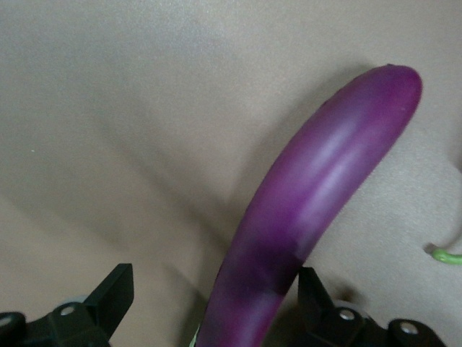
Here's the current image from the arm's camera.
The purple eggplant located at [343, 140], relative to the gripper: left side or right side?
Right.
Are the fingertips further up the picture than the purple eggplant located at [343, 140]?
No.
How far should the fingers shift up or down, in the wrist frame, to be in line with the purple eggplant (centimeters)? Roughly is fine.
Up 8 centimetres.
